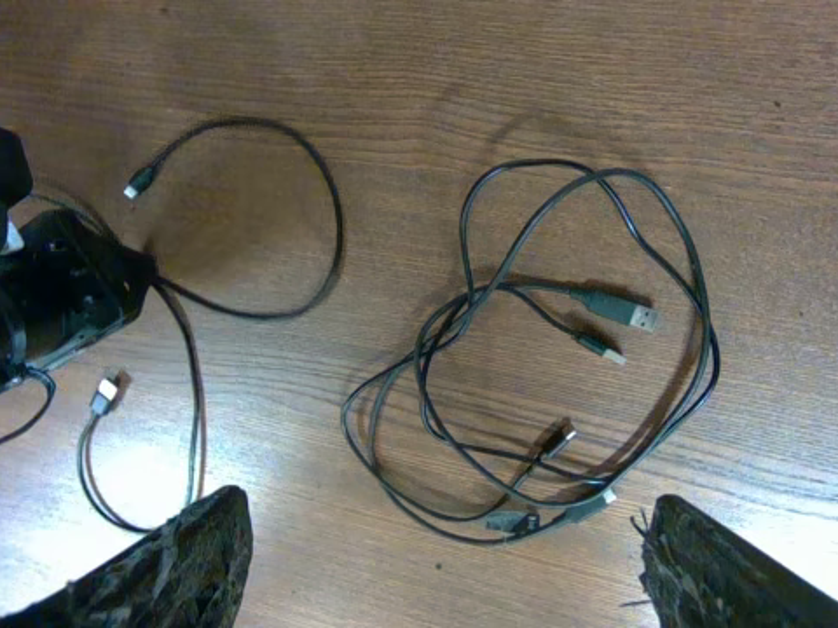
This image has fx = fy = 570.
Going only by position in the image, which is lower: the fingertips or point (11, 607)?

Point (11, 607)

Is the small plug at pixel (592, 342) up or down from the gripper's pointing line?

Down

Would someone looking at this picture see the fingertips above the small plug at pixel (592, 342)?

No

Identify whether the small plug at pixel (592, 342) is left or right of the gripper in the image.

Right

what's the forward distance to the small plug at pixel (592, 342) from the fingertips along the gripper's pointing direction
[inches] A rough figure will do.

8 inches

